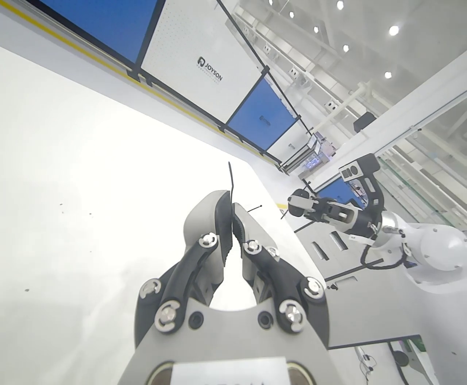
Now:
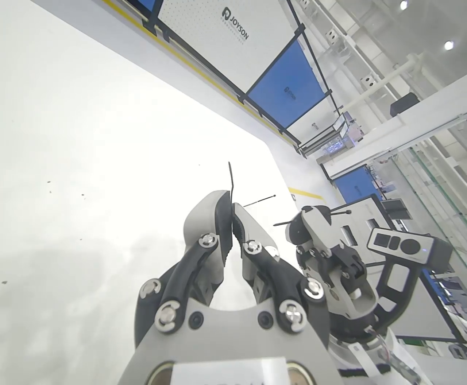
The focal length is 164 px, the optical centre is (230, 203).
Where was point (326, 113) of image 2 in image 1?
[299, 135]
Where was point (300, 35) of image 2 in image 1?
[266, 74]
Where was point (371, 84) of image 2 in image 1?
[333, 107]
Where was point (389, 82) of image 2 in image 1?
[348, 105]
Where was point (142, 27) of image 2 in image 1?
[126, 76]
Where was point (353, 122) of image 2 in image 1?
[324, 140]
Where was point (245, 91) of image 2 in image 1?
[224, 122]
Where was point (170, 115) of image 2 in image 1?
[162, 144]
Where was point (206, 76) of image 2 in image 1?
[188, 112]
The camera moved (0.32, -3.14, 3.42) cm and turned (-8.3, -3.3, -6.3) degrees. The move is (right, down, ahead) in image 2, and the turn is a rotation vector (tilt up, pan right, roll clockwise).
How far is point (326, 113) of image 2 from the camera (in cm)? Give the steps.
Match in image 1: (299, 135)
Lens distortion: small
With the camera's turn undone = (299, 135) rotated by (8.3, 3.3, 6.3) degrees = (325, 112)
Parallax in x = 325 - 326 = -1 px, too small to triangulate
Depth by eye ≈ 297.0 cm
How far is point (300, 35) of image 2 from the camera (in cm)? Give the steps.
Match in image 1: (266, 74)
Lens distortion: small
With the camera's turn undone = (266, 74) rotated by (8.3, 3.3, 6.3) degrees = (300, 34)
Parallax in y = 34 - 35 = -1 px, too small to triangulate
Depth by eye ≈ 182.6 cm
